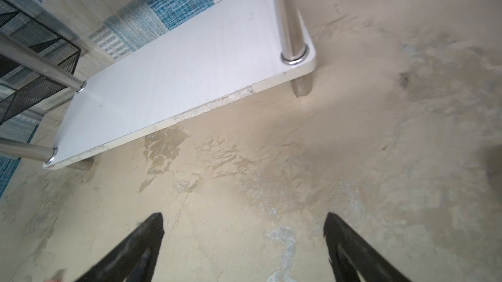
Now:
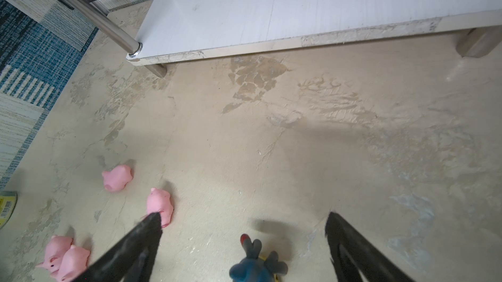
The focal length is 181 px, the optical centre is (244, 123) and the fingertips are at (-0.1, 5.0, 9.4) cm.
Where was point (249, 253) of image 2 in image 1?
out of view
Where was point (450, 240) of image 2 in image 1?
[308, 261]
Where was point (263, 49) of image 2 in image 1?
[150, 131]
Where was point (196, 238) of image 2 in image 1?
out of view
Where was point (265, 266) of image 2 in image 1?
out of view
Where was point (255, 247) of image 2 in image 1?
out of view
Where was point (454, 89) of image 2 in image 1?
[296, 124]
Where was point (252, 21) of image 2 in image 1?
[140, 109]
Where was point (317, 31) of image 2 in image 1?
[180, 110]
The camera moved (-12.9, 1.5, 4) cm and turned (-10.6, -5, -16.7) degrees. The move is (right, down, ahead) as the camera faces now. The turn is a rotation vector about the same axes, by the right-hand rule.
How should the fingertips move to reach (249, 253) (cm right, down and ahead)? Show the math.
In image 1: out of view, so can't triangulate
Estimated depth ≈ 16.4 cm
Right of the camera ≈ 0.5 cm
Down from the camera ≈ 11.1 cm
Offset = (right, down, depth) - fingertips = (0.5, 11.1, 16.4) - (-0.1, 5.0, 9.4) = (0.6, 6.1, 7.0) cm
Between the fingers? no
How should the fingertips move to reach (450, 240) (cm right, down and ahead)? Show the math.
In image 1: (308, 261)
Lens distortion: small
With the camera's turn undone = (308, 261) rotated by (10.6, 5, 16.7) degrees = (283, 230)
Shift in x = 283 - 450 = -167 px
Pixels from centre = 283 - 244 = 39 px
Depth = (focal length * move right - pixels from centre * move ahead) / shift = (181 * (-12.9) - 39 * 4) / (-167) = (-2334.9 - 156) / (-167) = -2490.9 / (-167) = 14.9 cm
Right of the camera ≈ 17.1 cm
Down from the camera ≈ 9.1 cm
Offset = (right, down, depth) - fingertips = (17.1, 9.1, 14.9) - (-0.1, 5.0, 9.4) = (17.2, 4.1, 5.5) cm
Between the fingers? no
